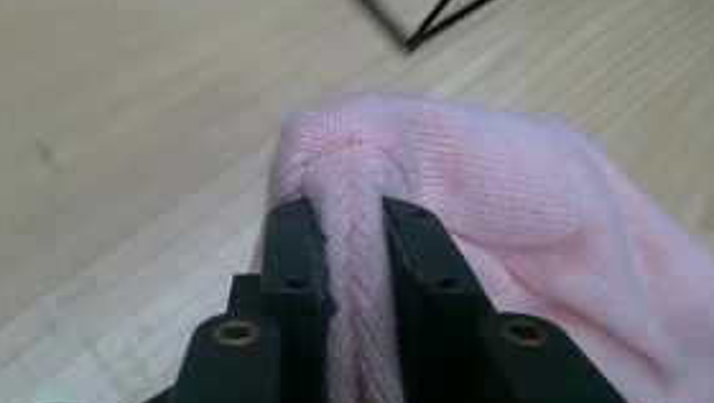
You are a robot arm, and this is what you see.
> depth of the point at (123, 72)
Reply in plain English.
The camera is 19.7 centimetres from the point at (123, 72).
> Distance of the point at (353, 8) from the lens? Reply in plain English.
Looks like 23.2 centimetres.
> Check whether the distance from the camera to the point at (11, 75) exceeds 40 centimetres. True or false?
False
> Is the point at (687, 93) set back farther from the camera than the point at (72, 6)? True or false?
True
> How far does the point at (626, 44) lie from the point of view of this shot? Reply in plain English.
The camera is 26.0 centimetres from the point at (626, 44).
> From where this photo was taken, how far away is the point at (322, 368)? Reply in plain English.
Somewhere near 8.3 centimetres.
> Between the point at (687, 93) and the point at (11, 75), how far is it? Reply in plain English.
About 27.5 centimetres.
